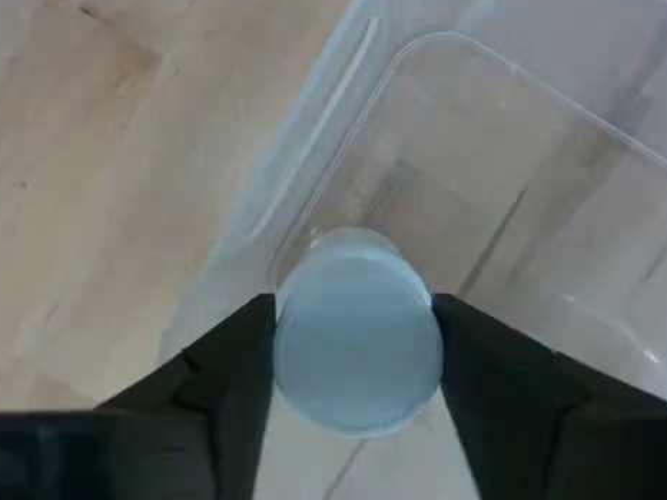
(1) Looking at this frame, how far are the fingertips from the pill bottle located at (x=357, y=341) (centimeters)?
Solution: 1.4 cm
